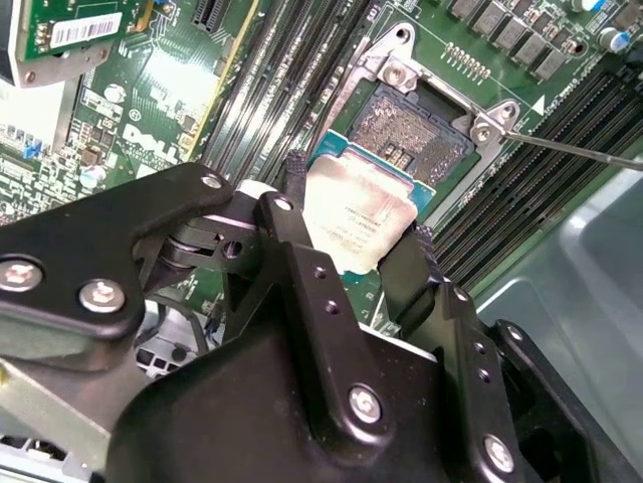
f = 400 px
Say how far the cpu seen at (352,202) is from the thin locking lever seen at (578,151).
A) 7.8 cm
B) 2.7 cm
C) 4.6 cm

A

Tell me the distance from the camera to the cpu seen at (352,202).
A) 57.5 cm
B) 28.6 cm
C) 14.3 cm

C

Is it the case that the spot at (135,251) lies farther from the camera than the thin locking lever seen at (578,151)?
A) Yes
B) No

B

